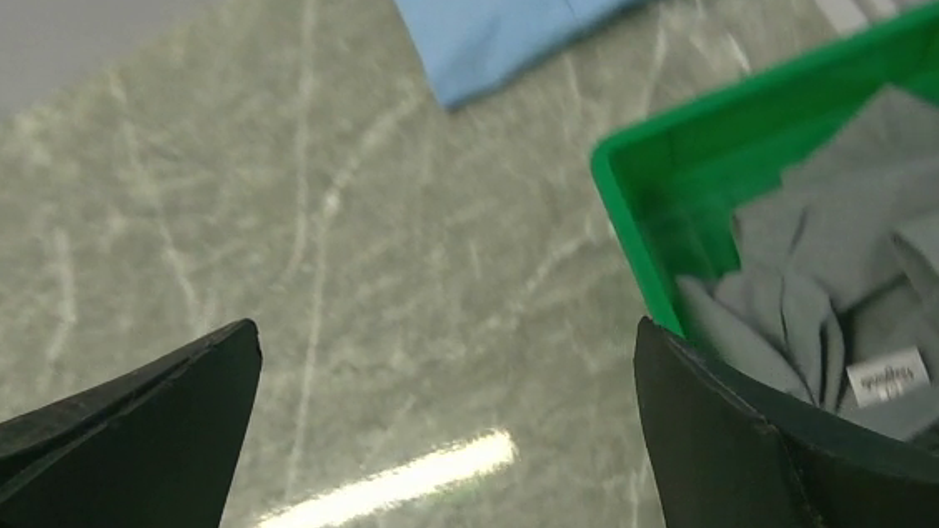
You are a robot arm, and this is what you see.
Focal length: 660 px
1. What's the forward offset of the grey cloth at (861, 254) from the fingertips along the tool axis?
approx. 13.3 centimetres
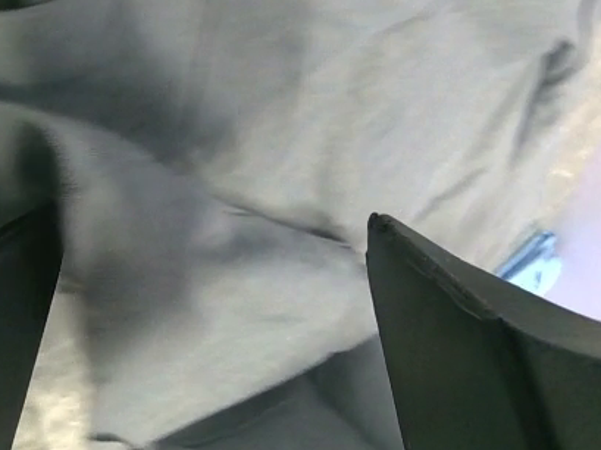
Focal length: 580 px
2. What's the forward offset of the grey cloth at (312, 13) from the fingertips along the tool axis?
approx. 5.9 centimetres
